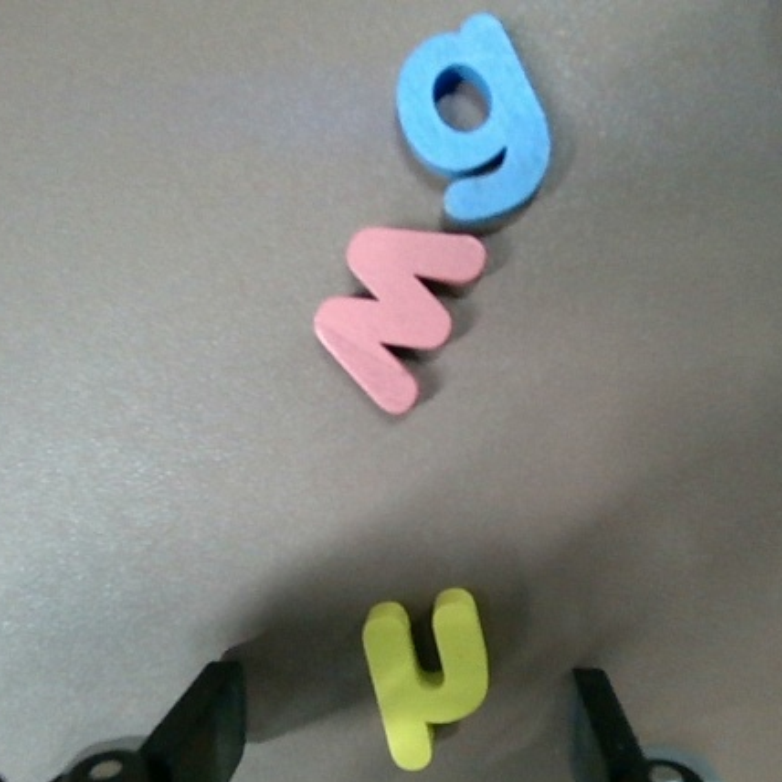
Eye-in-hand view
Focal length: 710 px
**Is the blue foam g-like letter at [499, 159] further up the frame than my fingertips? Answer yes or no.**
yes

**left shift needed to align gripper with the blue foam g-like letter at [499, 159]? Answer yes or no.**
no

